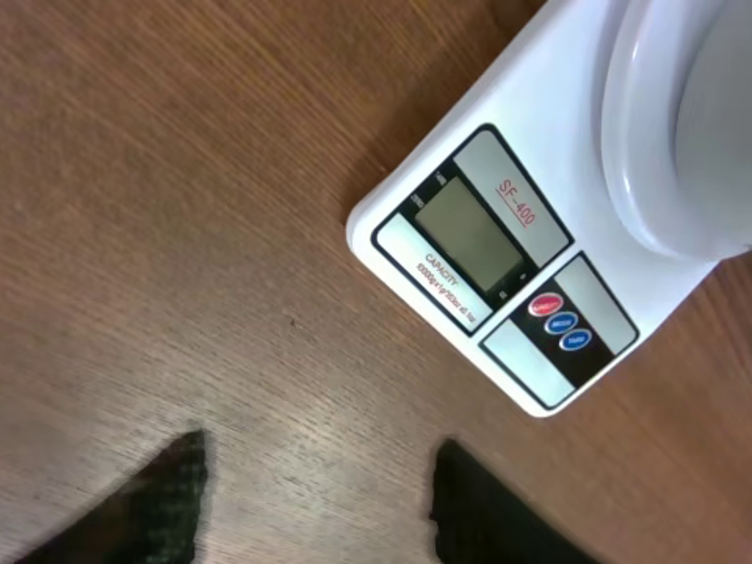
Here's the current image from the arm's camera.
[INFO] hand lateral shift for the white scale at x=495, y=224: right by 6.2cm
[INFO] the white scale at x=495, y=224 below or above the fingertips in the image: above
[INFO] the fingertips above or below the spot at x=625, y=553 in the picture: above
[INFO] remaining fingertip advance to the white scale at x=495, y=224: 10.7cm
